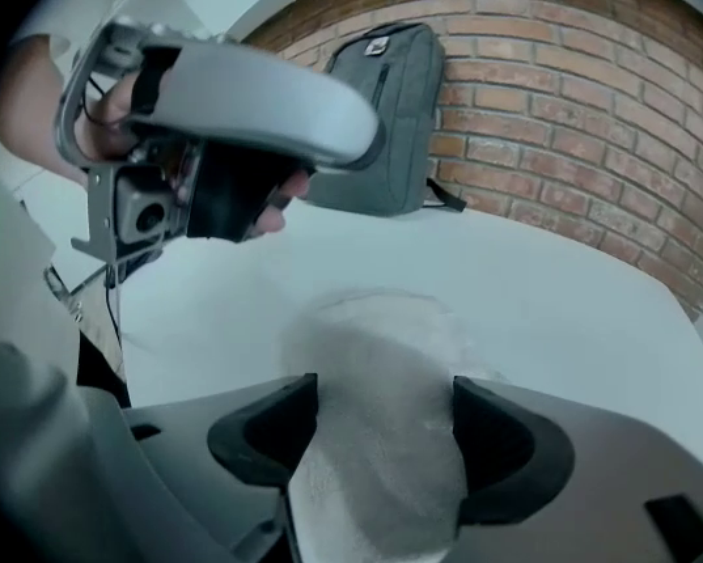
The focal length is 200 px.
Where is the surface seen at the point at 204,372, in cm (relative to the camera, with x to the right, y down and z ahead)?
(-12.8, 7.7, 14.6)

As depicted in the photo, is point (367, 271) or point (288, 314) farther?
point (367, 271)

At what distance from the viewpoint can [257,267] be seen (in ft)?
0.859

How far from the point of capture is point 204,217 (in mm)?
91

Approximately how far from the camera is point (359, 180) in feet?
1.074

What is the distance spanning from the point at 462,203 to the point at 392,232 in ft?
0.637

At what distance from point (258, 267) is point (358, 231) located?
16.3cm

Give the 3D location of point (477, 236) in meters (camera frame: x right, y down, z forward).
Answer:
(0.209, -0.077, 0.287)

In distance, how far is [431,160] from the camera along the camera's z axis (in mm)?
411

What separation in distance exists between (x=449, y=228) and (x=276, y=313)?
30.1cm

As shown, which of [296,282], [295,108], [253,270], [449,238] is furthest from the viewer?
[449,238]

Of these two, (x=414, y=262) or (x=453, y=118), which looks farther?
(x=453, y=118)

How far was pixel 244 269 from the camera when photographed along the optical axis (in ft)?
0.860

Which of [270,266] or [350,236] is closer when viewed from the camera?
[270,266]

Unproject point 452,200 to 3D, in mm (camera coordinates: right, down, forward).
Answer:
(206, -170, 362)

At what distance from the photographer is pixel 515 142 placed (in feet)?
0.905

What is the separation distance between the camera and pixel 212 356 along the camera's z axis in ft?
0.518

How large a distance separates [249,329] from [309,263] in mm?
110

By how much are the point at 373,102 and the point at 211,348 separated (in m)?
0.402

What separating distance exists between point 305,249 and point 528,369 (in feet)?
0.961

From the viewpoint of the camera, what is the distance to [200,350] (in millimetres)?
164

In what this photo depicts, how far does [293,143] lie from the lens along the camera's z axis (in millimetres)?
52

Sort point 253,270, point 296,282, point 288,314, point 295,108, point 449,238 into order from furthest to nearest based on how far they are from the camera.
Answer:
point 449,238
point 253,270
point 296,282
point 288,314
point 295,108
